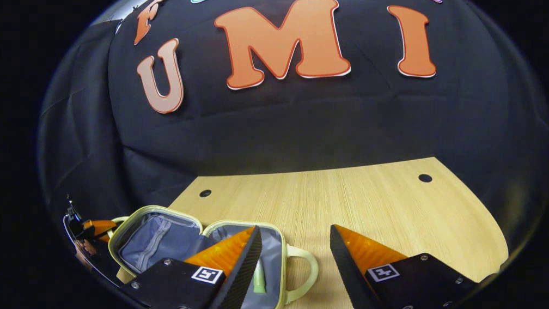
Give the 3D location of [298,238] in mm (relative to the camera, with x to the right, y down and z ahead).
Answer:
(54, 226, 380)

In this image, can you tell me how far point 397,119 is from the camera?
0.464 metres

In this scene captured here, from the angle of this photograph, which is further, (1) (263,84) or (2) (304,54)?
(1) (263,84)

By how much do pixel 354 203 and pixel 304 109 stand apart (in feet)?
1.127

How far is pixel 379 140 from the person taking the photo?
0.526m

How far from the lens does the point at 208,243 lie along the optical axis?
0.335m

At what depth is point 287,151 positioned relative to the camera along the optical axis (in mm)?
625

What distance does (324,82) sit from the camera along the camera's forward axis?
456 mm

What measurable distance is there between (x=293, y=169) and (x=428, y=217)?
50.0cm

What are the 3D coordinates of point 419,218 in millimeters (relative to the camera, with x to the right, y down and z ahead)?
(374, 184, 324)

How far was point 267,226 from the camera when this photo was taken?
37.0 cm

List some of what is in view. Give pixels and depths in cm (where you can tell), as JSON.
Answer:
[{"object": "pale green tube", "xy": [258, 280]}, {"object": "wooden table", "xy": [377, 203], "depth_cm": 42.9}, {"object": "small suitcase", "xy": [159, 211]}, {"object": "black cloth wall", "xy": [295, 122], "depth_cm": 55.2}]

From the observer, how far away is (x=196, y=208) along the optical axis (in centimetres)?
56.0

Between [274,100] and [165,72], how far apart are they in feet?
1.458

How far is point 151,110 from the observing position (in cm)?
61.2

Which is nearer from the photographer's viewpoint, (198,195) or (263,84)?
(263,84)

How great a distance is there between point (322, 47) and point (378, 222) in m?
0.543
